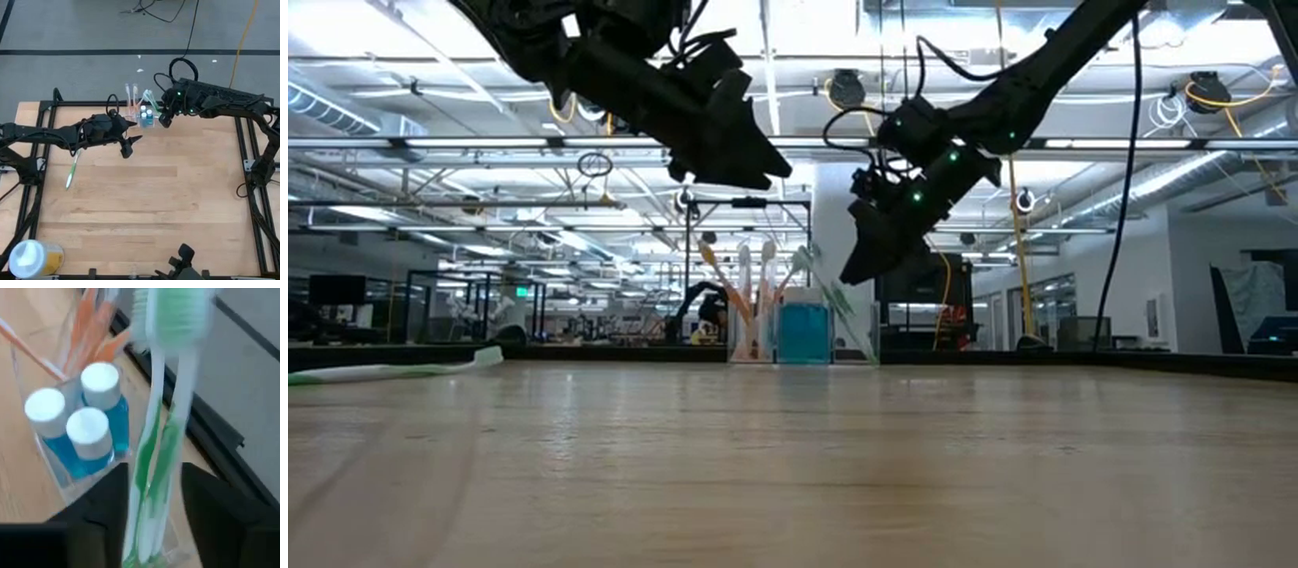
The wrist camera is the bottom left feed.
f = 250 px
1. How do I reposition the tool tip sideways and up or down so it's aimed at the green toothbrushes at (157, 404)?
[a] right: 0.2 cm, up: 2.5 cm
[b] right: 0.2 cm, down: 2.5 cm
a
2. How far forward until the jaws are level with the green toothbrushes at (157, 404)?
[a] 7.3 cm
[b] 3.4 cm
[c] 1.6 cm
c
